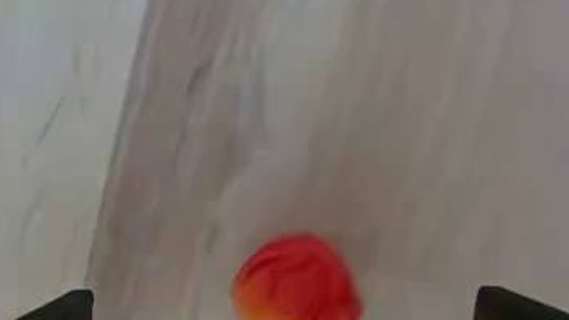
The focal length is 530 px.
- What's the distance to the point at <23, 12> from the camera position? Answer in a sentence.
- In this image, the depth of the point at <23, 12> is roughly 4.6 in.
- What's the depth to the point at <263, 82>? Answer in a sentence.
- The picture puts the point at <263, 82> at a depth of 4.9 in.
- Tell me if the point at <291, 182> is nearer to the camera than 9.2 in. Return a boolean.
- true
- How far does the point at <51, 10> lie from the point of view of this shot? Answer in a sentence.
- The point at <51, 10> lies at roughly 4.6 in from the camera.
- Tell me the distance from the camera to the point at <180, 233>. Answer in a sentence.
- In this image, the depth of the point at <180, 233> is roughly 4.9 in.
- Is the point at <209, 260> less than 11 in out from the lens? Return a boolean.
- true
- How far is the point at <517, 82> from me, looking through this camera? Answer in a sentence.
- From the viewpoint of this photo, the point at <517, 82> is 5.1 in away.
- In the actual world, the point at <263, 82> is how far from the point at <517, 82>? Answer in a sentence.
- As the crow flies, the point at <263, 82> to the point at <517, 82> is 2.3 in.
